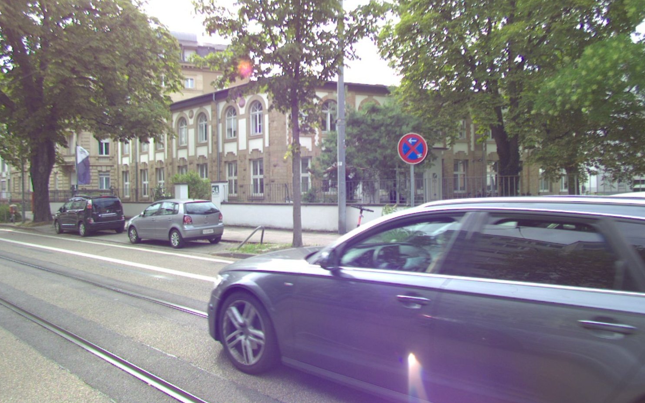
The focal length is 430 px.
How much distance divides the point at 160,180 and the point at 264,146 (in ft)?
41.2

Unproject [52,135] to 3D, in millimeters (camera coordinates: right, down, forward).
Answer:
(-13904, -3282, 21367)

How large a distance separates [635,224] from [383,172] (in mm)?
18100

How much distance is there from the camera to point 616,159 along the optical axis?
16.6 meters

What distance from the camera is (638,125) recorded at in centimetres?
1701

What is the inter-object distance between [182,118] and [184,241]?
824 inches

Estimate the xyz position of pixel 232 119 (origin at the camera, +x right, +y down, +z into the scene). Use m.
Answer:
(-5.87, -5.21, 27.95)

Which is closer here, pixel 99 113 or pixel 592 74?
pixel 592 74

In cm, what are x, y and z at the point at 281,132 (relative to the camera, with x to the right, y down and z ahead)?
(-241, -391, 2517)

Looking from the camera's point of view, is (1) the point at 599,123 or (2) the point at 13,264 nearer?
(2) the point at 13,264

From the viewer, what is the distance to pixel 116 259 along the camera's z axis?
1051cm

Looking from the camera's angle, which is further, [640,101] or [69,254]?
[640,101]

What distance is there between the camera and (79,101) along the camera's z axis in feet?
60.2

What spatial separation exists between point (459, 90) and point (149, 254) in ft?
54.7

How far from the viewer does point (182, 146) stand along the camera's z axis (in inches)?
1240

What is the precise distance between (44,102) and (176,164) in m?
11.6

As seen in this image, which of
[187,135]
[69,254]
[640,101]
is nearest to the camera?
[69,254]

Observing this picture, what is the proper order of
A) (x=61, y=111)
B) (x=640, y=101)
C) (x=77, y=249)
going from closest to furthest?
(x=77, y=249) < (x=640, y=101) < (x=61, y=111)

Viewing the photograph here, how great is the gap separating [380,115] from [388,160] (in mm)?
2454

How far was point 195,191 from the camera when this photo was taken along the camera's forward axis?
21.6 metres

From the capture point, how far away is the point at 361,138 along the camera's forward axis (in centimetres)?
2050

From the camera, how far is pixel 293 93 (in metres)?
10.6

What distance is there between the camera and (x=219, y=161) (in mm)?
28511
